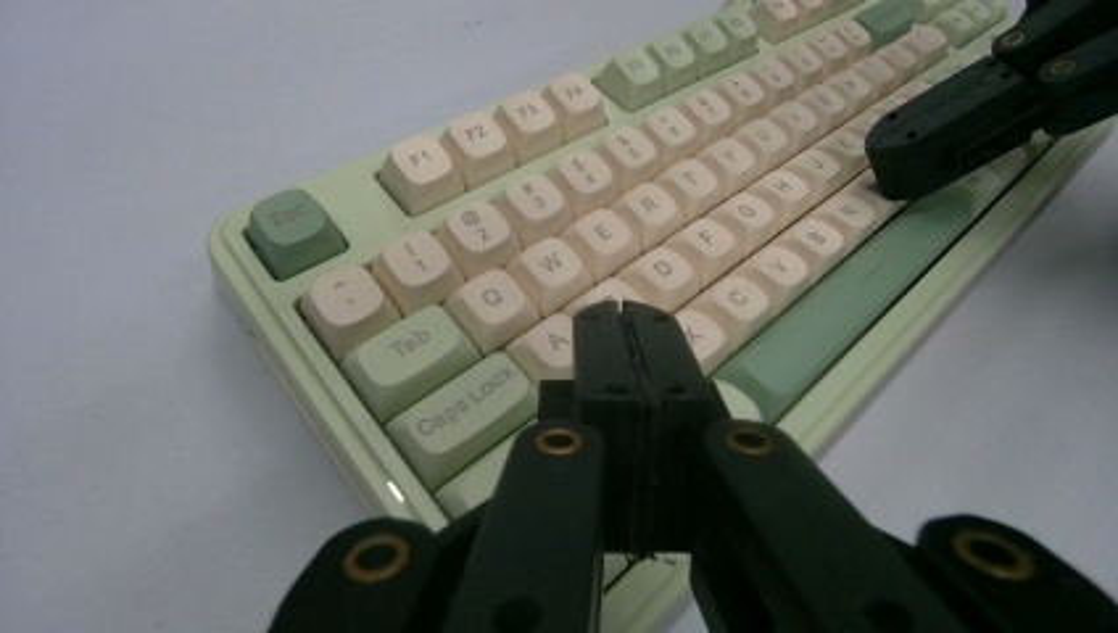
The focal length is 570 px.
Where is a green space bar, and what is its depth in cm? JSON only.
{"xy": [781, 362], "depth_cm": 14.3}
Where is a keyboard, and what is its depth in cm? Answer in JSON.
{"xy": [657, 180], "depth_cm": 17.3}
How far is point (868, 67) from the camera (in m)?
0.225
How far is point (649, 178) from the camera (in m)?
0.176
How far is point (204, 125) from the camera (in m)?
0.210
